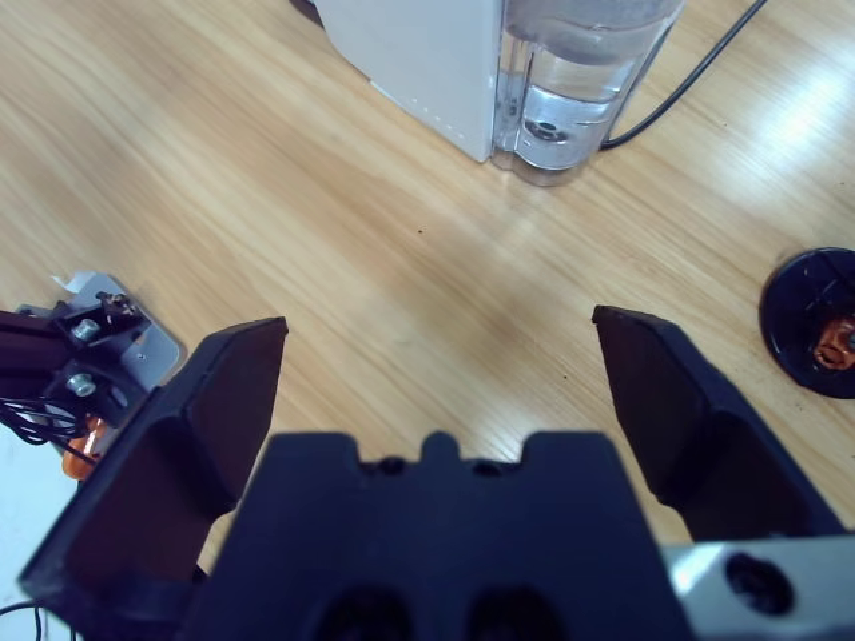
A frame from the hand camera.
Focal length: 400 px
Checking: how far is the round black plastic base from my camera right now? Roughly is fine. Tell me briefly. That's 280 mm.
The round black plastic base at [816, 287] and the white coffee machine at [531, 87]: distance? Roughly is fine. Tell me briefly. I get 250 mm.
